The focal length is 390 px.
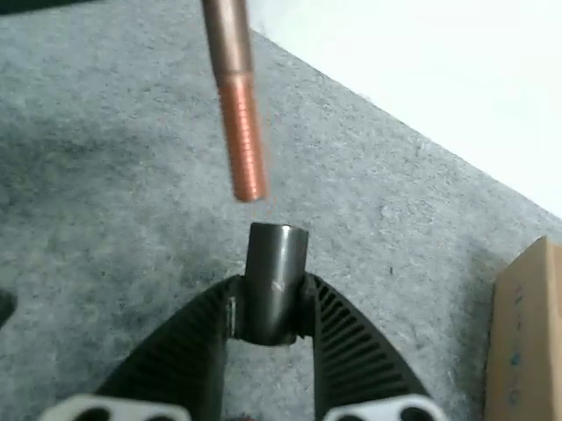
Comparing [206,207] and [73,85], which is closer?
[206,207]

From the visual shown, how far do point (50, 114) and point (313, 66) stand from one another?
293mm

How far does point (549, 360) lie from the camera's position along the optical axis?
0.186 metres

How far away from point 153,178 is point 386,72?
285mm

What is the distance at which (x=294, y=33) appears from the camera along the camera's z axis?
46.1 cm

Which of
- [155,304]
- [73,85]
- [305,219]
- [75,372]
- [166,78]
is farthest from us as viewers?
[166,78]

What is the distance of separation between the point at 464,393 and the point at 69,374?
0.642 feet

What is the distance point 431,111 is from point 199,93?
0.239m

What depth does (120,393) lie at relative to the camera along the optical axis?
0.246 ft

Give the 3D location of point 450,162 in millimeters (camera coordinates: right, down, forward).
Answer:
(163, -49, 404)

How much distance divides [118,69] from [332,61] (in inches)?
9.15

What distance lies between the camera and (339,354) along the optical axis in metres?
0.093

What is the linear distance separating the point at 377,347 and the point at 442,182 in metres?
0.308

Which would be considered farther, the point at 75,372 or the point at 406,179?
the point at 406,179

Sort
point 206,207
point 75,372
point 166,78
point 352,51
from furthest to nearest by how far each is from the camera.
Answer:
point 352,51 > point 166,78 > point 206,207 > point 75,372

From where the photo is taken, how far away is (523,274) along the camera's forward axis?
0.839 ft

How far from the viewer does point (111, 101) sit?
298mm

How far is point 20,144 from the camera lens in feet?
0.788

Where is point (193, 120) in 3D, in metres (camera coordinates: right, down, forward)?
(-0.077, -0.072, 0.314)

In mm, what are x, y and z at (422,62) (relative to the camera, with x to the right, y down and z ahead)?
(133, -150, 402)

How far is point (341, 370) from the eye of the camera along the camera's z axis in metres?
0.088

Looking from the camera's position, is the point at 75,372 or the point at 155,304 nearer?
the point at 75,372

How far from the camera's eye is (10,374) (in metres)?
0.156
